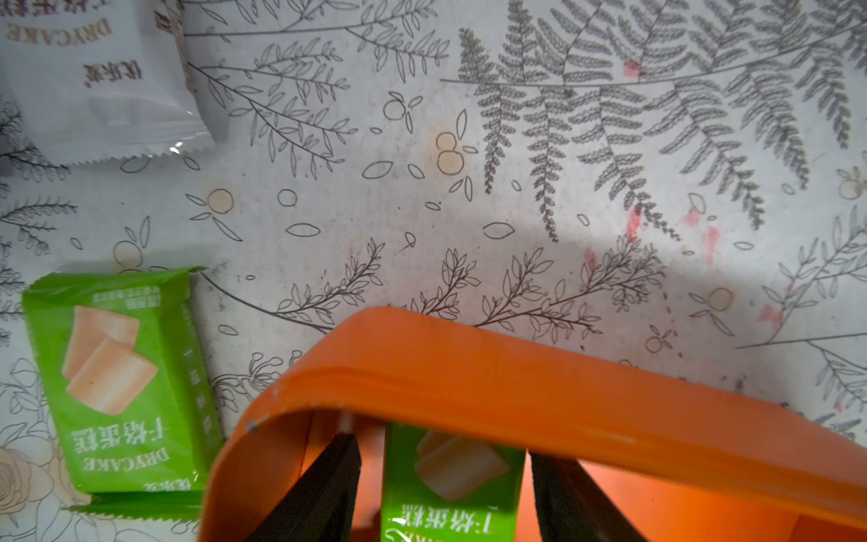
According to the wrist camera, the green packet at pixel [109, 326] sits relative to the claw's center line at 3.3 cm up.
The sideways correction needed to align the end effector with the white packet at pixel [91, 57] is 9.8 cm left.
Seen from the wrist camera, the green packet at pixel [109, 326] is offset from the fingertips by 9.9 cm left.
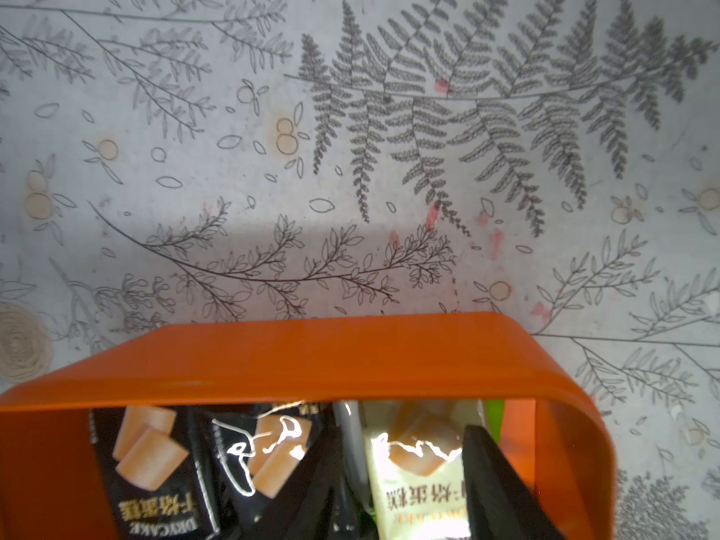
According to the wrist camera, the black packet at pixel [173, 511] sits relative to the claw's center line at 3.9 cm down.
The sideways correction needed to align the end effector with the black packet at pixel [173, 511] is 8.7 cm left.
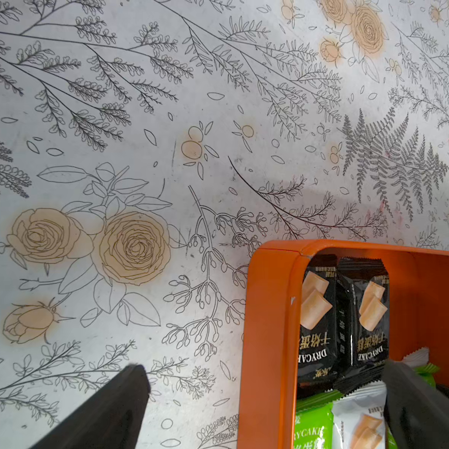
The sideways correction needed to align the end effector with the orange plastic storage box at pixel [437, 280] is 16.4 cm right.
